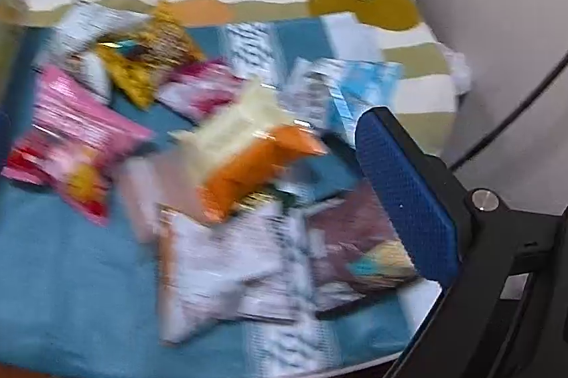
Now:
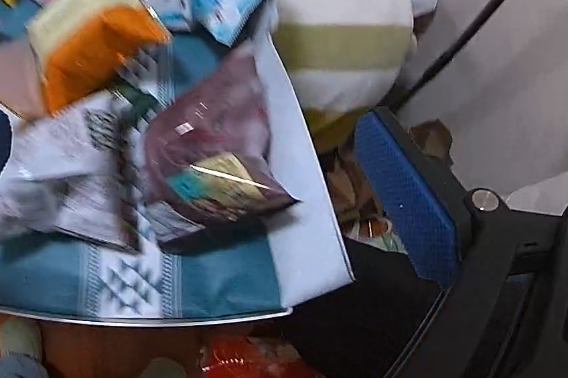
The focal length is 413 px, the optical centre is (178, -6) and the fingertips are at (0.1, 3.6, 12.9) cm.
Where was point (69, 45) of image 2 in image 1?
[239, 161]
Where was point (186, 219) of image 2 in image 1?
[354, 291]
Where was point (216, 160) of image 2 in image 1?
[383, 246]
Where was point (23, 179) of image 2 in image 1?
[231, 281]
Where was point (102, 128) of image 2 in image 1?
[281, 230]
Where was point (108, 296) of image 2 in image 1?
[274, 360]
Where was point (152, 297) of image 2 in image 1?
[314, 355]
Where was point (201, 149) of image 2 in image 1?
[368, 239]
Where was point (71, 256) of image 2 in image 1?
[235, 335]
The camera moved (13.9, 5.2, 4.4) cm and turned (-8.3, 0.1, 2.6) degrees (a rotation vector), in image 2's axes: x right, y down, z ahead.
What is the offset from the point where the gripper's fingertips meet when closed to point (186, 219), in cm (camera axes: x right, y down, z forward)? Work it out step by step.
Same point in image 1: (354, 291)
Lens distortion: too large to triangulate
Depth ≈ 22.3 cm
Right of the camera ≈ 0.5 cm
Down from the camera ≈ 13.6 cm
From the fingertips = (right, down, depth) − fingertips = (0.5, 13.6, 22.3) − (0.1, 3.6, 12.9) = (0.4, 10.0, 9.4) cm
Between the fingers? no
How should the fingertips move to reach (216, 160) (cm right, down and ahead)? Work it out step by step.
Same point in image 1: (383, 246)
Lens distortion: too large to triangulate
Depth ≈ 21.5 cm
Right of the camera ≈ 2.1 cm
Down from the camera ≈ 9.2 cm
From the fingertips = (right, down, depth) − fingertips = (2.1, 9.2, 21.5) − (0.1, 3.6, 12.9) = (2.0, 5.6, 8.6) cm
Between the fingers? no
